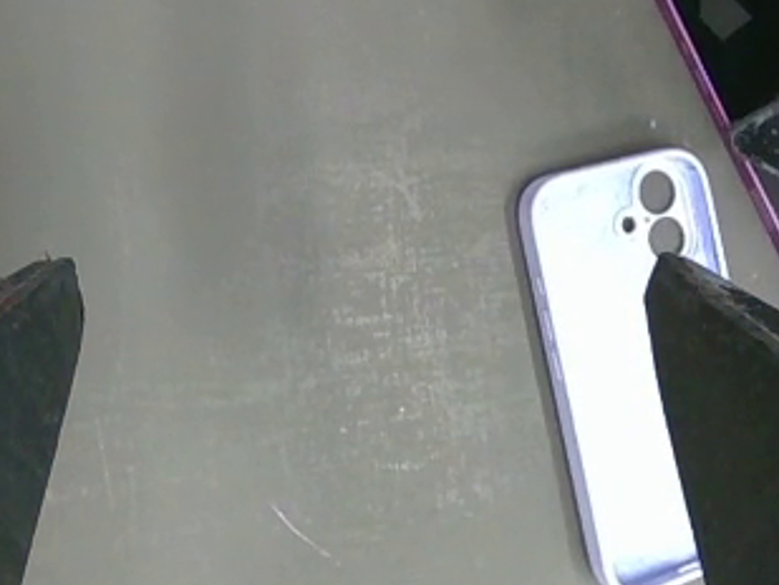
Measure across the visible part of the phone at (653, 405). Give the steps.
True span ~ 15.4 cm
Opposite edges: (605, 163), (688, 579)
Span in pixels = sqrt((688 - 605)**2 + (579 - 163)**2) = 424 px
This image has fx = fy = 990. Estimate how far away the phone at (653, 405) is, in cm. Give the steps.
Distance = focal length * true span / span in pixels = 990 * 15.4 / 424 = 36.0 cm
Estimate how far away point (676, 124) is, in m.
0.370
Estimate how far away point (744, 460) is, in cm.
11.0
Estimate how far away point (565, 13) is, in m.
0.356
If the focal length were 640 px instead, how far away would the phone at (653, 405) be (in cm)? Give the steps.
Distance = focal length * true span / span in pixels = 640 * 15.4 / 424 = 23.2 cm
